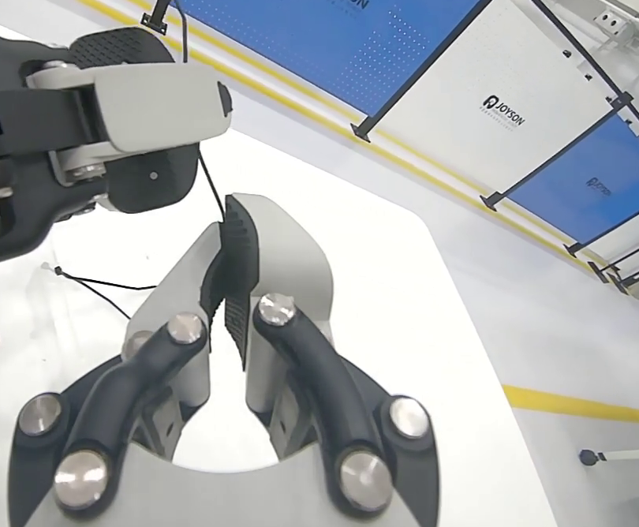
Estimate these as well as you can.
**Question:** what's the real distance the surface at (613, 322) to the surface at (228, 37)
**Answer:** ~11.7 feet.

**Question:** what's the real distance the surface at (398, 69) to the surface at (291, 17)
**Answer:** ~2.4 feet.

**Question:** what's the real distance the surface at (355, 0) to the surface at (579, 209)
**Answer:** ~8.7 feet.

**Question:** Let me know the depth of the surface at (398, 69).
**Answer:** ~7.5 feet.

**Question:** Checking: how far is the surface at (291, 17) from my camera right now?
**Answer:** ~6.2 feet.

**Question:** Between the surface at (579, 209) and the surface at (355, 0), which is further from where the shot was taken?
**Answer:** The surface at (579, 209).

**Question:** Depth reading at the surface at (228, 37)?
**Answer:** ~6.2 feet.

